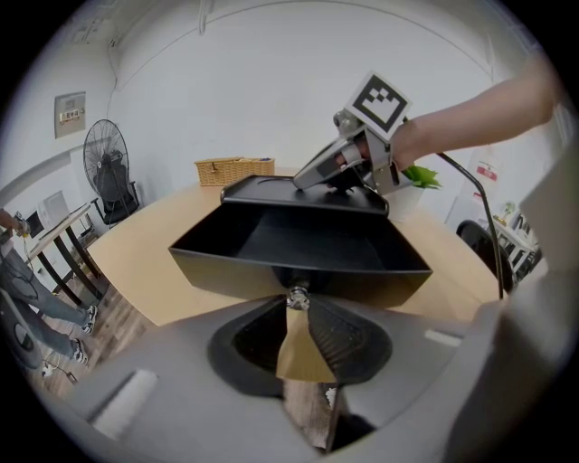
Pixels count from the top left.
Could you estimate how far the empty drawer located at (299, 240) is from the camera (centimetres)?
21cm.
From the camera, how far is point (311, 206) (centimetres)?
18cm.
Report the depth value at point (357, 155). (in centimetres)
16cm.
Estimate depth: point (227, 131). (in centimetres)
82cm.
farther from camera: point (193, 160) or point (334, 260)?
Point (193, 160).
